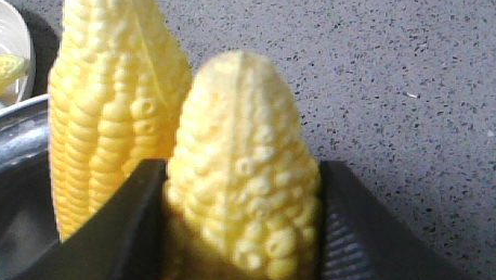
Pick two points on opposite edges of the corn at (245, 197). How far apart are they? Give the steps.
Physical size ≈ 3.0 cm
Endpoints: (164, 197), (317, 197)
Size in pixels = 317 − 164 = 153 px
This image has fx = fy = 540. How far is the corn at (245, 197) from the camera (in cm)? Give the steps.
Depth = focal length × physical size / size in pixels = 540 × 3.0 / 153 = 10.6 cm
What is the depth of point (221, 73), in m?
0.10
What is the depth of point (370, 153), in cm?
29.1
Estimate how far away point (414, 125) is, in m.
0.29
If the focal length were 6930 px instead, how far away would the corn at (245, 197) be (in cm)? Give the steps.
Depth = focal length × physical size / size in pixels = 6930 × 3.0 / 153 = 135.9 cm
